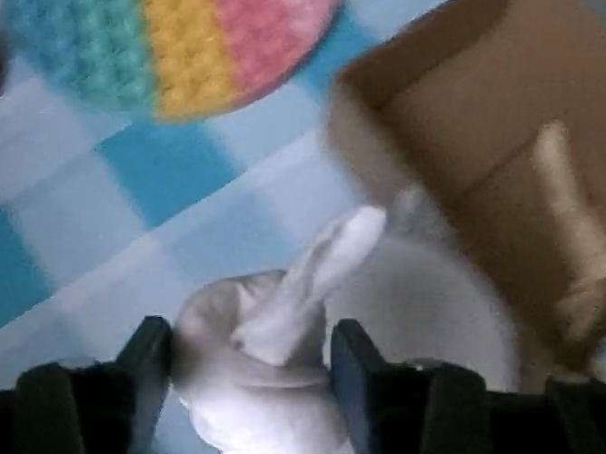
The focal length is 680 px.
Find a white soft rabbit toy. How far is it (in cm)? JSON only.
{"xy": [248, 372], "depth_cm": 13.0}
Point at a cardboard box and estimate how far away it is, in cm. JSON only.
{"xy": [450, 106], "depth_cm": 34.3}
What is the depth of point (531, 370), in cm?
24.3
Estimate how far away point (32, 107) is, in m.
0.344
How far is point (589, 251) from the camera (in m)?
0.292
